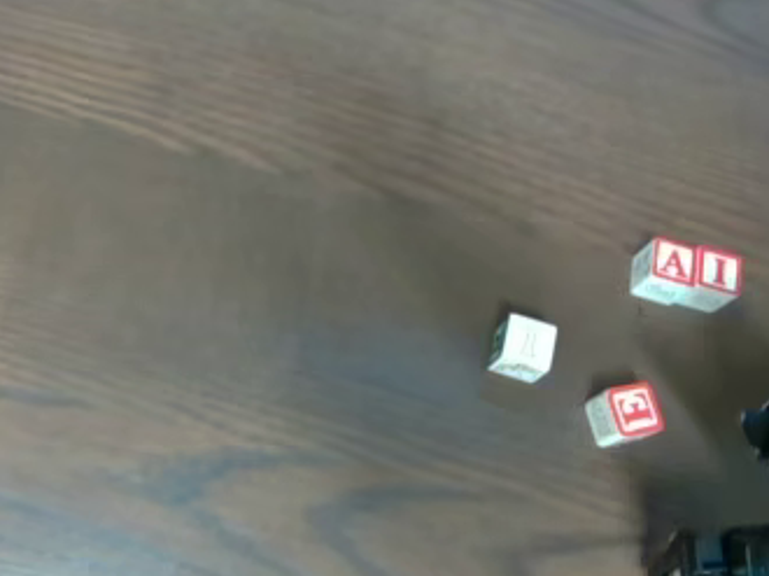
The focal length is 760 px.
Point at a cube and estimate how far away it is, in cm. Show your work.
Location: (527, 334)
Endpoints: (515, 376), (532, 318)
Apparent size = sqrt((532 - 515)^2 + (376 - 318)^2) = 60 px
Actual size ≈ 3.7 cm
Depth = focal length * actual size / apparent size = 760 * 3.7 / 60 = 46.9 cm
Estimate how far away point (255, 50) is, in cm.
53.9
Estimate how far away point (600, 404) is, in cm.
46.0
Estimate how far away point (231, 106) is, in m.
0.522
